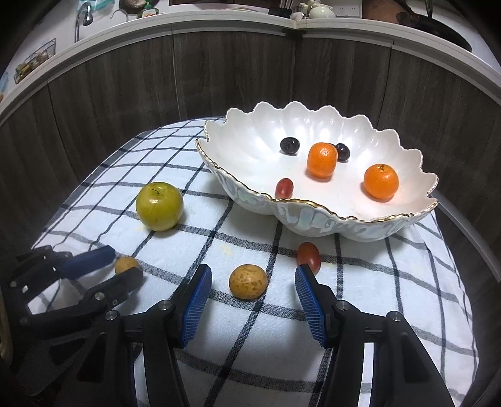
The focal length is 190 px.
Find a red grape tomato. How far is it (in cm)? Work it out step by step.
Pixel: (308, 255)
Edges: (297, 249), (321, 263)
Size in the image = sqrt((321 - 297)**2 + (263 - 249)**2) = 28 px
Physical size ~ 2.2 cm
Depth = focal length * physical size / size in the image = 190 * 2.2 / 28 = 14.9 cm
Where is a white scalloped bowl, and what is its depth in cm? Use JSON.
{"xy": [238, 188], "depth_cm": 13.0}
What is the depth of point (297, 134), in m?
0.299
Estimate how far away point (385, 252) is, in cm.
15.5
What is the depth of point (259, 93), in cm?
59.2
